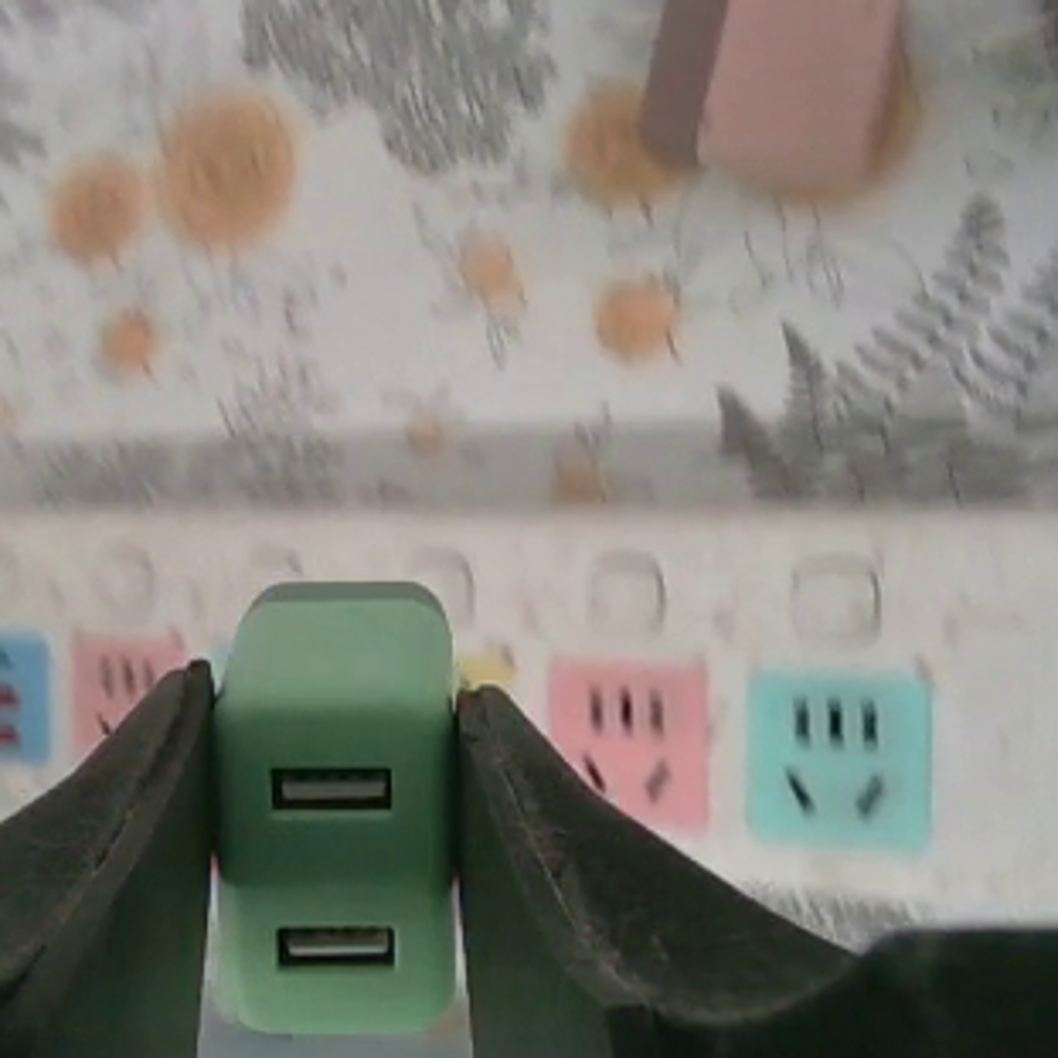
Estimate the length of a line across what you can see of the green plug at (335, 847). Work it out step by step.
Real size ≈ 5.0 cm
Opposite edges: (335, 583), (335, 1032)
Size in pixels = 1032 − 583 = 449 px
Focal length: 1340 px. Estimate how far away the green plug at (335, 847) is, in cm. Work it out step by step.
Distance = focal length × real size ÷ size in pixels = 1340 × 5.0 ÷ 449 = 14.9 cm
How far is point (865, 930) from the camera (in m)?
0.29
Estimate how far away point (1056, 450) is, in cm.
26.9
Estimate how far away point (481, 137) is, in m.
0.32
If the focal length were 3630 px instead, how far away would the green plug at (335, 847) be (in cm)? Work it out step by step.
Distance = focal length × real size ÷ size in pixels = 3630 × 5.0 ÷ 449 = 40.4 cm
